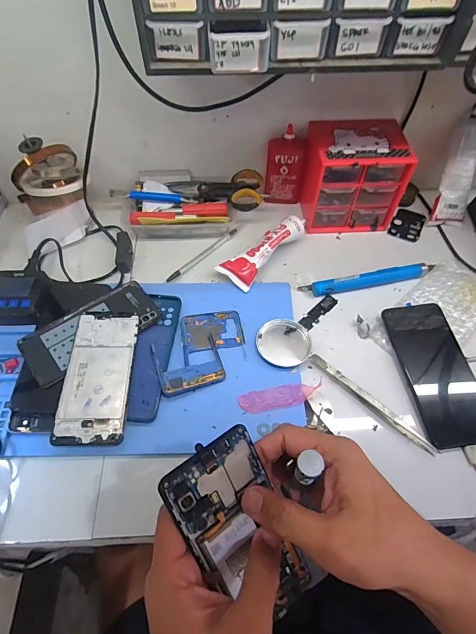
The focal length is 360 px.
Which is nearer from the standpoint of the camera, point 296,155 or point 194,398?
point 194,398

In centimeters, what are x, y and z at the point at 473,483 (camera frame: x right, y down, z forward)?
(23.4, 16.6, 36.0)

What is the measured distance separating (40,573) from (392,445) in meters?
0.968

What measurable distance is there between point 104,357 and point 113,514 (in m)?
0.159

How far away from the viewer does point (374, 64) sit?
1.134ft

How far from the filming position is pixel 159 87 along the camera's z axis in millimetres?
423

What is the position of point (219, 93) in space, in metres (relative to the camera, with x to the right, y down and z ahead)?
(-0.023, -0.282, 0.455)

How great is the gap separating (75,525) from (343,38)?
51.8 centimetres

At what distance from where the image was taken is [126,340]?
0.420 metres

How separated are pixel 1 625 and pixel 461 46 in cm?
73.2

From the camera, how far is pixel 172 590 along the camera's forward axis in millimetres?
223

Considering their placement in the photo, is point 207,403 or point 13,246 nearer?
point 207,403

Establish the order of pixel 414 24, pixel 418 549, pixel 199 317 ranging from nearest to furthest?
pixel 418 549 < pixel 414 24 < pixel 199 317

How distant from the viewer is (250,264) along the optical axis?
0.479 m

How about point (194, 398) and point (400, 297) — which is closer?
point (194, 398)

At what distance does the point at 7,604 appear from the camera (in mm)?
384

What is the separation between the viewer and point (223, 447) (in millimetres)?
253

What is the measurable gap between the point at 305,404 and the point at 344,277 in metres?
0.186

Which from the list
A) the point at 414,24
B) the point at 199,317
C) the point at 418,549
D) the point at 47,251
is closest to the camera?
the point at 418,549

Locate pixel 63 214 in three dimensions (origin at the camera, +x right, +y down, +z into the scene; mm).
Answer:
(-248, -146, 512)

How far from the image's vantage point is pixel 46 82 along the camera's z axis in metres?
0.467

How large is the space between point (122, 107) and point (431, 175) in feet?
1.560

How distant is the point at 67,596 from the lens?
0.921 meters
